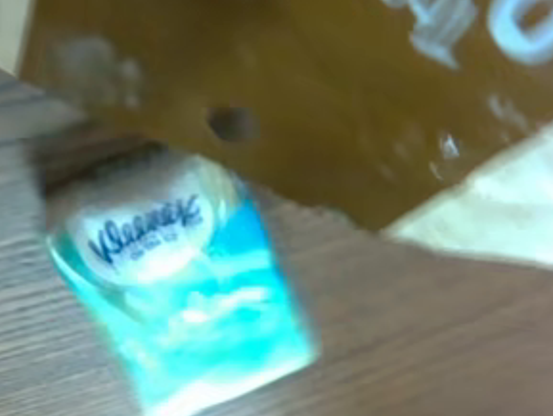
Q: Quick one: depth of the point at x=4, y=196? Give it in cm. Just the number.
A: 16.2
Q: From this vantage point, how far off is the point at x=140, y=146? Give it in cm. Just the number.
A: 16.8
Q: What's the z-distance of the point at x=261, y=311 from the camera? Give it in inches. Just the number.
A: 7.0
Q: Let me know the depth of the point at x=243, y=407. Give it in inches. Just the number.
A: 9.6
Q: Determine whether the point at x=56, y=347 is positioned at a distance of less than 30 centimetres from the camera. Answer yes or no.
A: yes
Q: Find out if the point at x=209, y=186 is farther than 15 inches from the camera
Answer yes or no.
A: no
